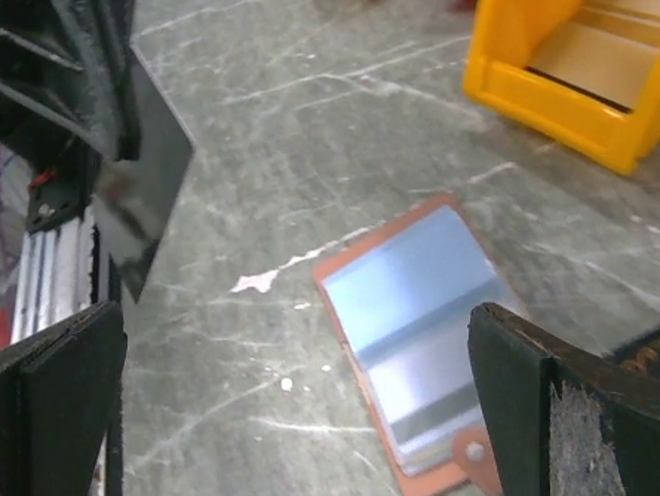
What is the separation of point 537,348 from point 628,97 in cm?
29.1

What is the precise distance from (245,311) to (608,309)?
0.232 metres

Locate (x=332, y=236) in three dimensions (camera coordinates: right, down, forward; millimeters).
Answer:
(2, -8, 409)

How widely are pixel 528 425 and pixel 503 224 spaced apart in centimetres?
26.3

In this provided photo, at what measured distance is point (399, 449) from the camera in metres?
0.312

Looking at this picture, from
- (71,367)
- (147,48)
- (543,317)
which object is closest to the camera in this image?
(71,367)

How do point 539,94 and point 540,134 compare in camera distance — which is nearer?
point 539,94

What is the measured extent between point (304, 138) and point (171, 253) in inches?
5.60

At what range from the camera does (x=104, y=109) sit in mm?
210

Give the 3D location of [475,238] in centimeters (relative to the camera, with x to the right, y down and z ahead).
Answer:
(8.9, -0.6, 35.9)

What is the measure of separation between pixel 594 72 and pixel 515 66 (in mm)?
48

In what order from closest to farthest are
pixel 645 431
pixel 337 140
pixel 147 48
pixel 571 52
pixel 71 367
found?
pixel 645 431 < pixel 71 367 < pixel 571 52 < pixel 337 140 < pixel 147 48

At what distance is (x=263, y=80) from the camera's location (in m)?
0.522

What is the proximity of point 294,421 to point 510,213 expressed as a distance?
18.4 cm

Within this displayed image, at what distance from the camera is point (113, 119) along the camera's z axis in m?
0.209

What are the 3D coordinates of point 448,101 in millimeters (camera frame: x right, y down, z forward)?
(85, -105, 419)

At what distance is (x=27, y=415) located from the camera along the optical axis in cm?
9.8

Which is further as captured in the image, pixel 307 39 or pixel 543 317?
pixel 307 39

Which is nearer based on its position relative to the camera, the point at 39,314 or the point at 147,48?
the point at 39,314

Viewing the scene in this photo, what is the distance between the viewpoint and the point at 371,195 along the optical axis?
41.1 cm

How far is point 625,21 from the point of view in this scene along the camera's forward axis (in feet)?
1.198

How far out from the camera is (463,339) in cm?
32.7

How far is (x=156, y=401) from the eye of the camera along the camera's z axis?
1.352ft
